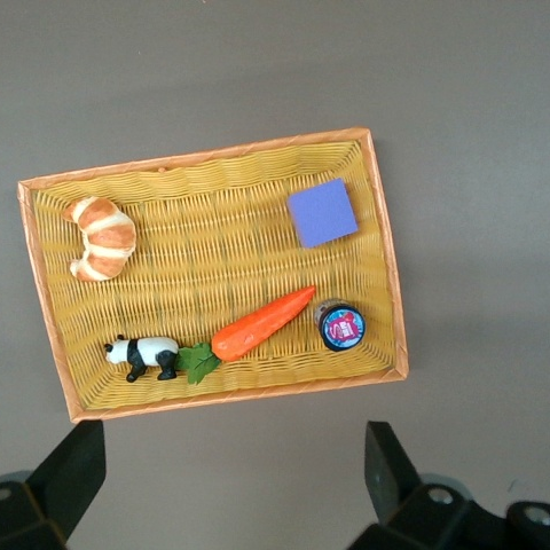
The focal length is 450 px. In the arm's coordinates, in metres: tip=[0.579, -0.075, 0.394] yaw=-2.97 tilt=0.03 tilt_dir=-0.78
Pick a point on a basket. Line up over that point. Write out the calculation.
Basket: at (219, 252)
Going straight down, the gripper lands at: (260, 313)
Offset right in the picture ≈ -0.050 m
Offset up in the picture ≈ 0.074 m
Picture right, in the arm's axes = (cos(yaw), sin(yaw)) = (cos(-2.97), sin(-2.97)) = (-0.985, -0.171)
Picture up, in the arm's axes = (-sin(yaw), cos(yaw)) = (0.171, -0.985)
Move = offset right × picture right + offset up × picture up = -0.050 × (-0.985, -0.171) + 0.074 × (0.171, -0.985) = (0.062, -0.064) m
New position = tip + move = (0.579, -0.075) + (0.062, -0.064) = (0.641, -0.139) m
Distance to move = √(0.062² + (-0.064)²) = 0.089 m
Already lined up (within 0.02 m)? 0.089 ≥ 0.02, so no
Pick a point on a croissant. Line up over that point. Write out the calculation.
Croissant: at (110, 235)
Going straight down, the gripper lands at: (260, 313)
Offset right in the picture ≈ -0.166 m
Offset up in the picture ≈ 0.095 m
Picture right, in the arm's axes = (cos(yaw), sin(yaw)) = (cos(-2.97), sin(-2.97)) = (-0.985, -0.171)
Picture up, in the arm's axes = (-sin(yaw), cos(yaw)) = (0.171, -0.985)
Move = offset right × picture right + offset up × picture up = -0.166 × (-0.985, -0.171) + 0.095 × (0.171, -0.985) = (0.180, -0.065) m
New position = tip + move = (0.579, -0.075) + (0.180, -0.065) = (0.759, -0.140) m
Distance to move = √(0.180² + (-0.065)²) = 0.191 m
Already lined up (within 0.02 m)? 0.191 ≥ 0.02, so no
